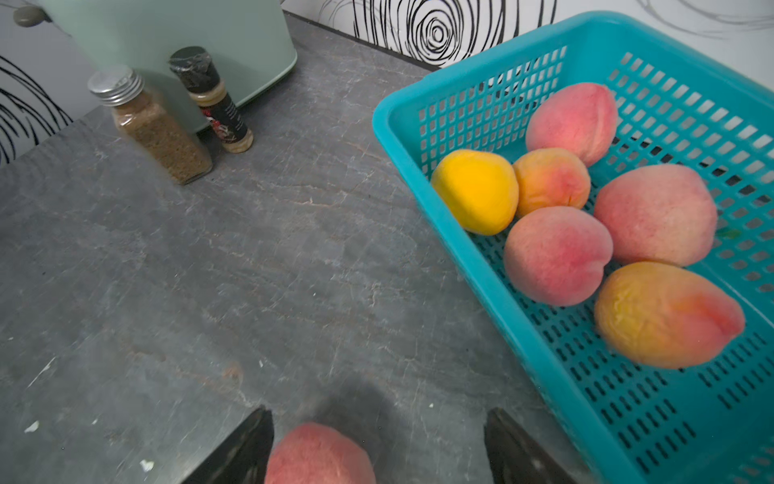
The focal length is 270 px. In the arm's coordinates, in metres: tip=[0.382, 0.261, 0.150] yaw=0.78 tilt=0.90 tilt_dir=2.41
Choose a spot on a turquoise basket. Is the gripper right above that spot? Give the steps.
Turquoise basket: pixel (654, 426)
Spot straight below the gripper: (394, 384)
Error right in the image ~ 0.192 m
Error up in the image ~ -0.024 m
Image right, in the arm's axes = (cos(yaw), sin(yaw)) = (cos(0.78), sin(0.78)) = (0.711, 0.703)
Image up, in the arm's axes = (-sin(yaw), cos(yaw)) = (-0.703, 0.711)
Move = error right * image right + error up * image up = 0.192 * (0.711, 0.703) + (-0.024) * (-0.703, 0.711) = (0.153, 0.118) m
New position = tip + move = (0.382, 0.261) + (0.153, 0.118) = (0.535, 0.379) m
Length of the move = sqrt(0.153**2 + 0.118**2) = 0.193 m
Lined up (within 0.02 m)? 0.193 >= 0.02, so no
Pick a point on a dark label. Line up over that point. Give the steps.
Dark label: pixel (224, 118)
Spot straight below the gripper: (394, 384)
Error right in the image ~ -0.194 m
Error up in the image ~ 0.263 m
Image right, in the arm's axes = (cos(yaw), sin(yaw)) = (cos(0.78), sin(0.78)) = (0.711, 0.703)
Image up, in the arm's axes = (-sin(yaw), cos(yaw)) = (-0.703, 0.711)
Move = error right * image right + error up * image up = -0.194 * (0.711, 0.703) + 0.263 * (-0.703, 0.711) = (-0.323, 0.051) m
New position = tip + move = (0.382, 0.261) + (-0.323, 0.051) = (0.059, 0.312) m
Length of the move = sqrt((-0.323)**2 + 0.051**2) = 0.327 m
Lined up to begin with (within 0.02 m)? 0.327 >= 0.02, so no
